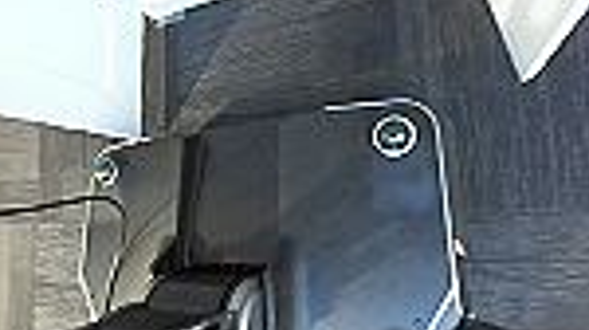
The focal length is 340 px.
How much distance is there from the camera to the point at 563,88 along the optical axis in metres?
0.626

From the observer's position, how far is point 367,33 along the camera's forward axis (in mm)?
769

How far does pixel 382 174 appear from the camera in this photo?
46.0 centimetres

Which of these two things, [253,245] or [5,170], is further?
[5,170]

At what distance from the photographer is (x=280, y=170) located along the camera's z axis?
534 millimetres

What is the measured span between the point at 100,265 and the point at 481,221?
2.364 ft

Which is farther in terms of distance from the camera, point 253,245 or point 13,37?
point 13,37

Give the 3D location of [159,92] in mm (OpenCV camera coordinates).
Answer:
(-390, -209, 979)

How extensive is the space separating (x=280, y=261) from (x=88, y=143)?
2.851ft

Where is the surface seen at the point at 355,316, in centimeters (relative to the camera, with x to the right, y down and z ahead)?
(7.8, 19.3, 43.7)

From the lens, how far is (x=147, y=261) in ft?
1.903

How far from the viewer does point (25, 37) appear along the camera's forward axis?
68.1cm

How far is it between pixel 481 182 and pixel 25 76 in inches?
36.39

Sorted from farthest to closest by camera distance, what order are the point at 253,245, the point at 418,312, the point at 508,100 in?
the point at 508,100
the point at 253,245
the point at 418,312

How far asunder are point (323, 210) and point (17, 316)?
1.275 m

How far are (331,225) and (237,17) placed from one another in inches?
26.23

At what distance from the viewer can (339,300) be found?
44.8 cm

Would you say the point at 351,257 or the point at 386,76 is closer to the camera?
the point at 351,257

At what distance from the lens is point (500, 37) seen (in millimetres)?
671

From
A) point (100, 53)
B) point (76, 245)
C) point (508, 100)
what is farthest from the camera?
point (76, 245)

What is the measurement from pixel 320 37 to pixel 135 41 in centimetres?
51.0

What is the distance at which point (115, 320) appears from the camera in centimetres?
38.7

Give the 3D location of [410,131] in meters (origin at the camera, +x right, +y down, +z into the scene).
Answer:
(0.150, -0.043, 0.449)
